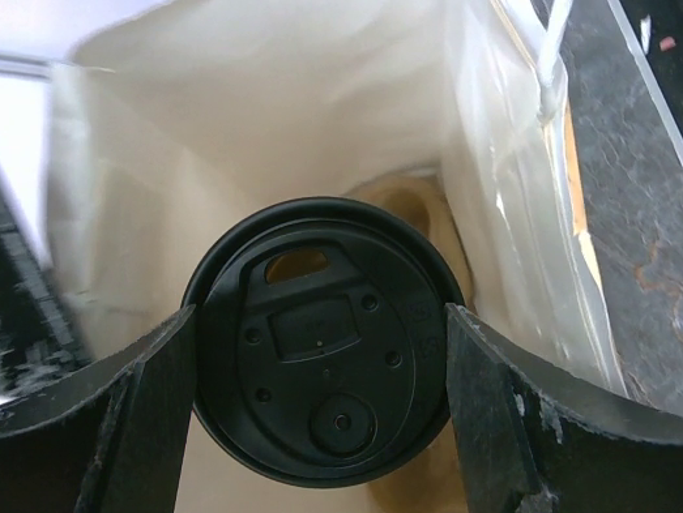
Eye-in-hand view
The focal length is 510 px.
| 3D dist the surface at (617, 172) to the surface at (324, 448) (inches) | 9.2 |
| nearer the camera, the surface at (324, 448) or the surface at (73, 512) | surface at (73, 512) |
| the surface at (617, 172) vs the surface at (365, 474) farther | surface at (617, 172) |
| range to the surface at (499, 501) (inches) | 3.8 |
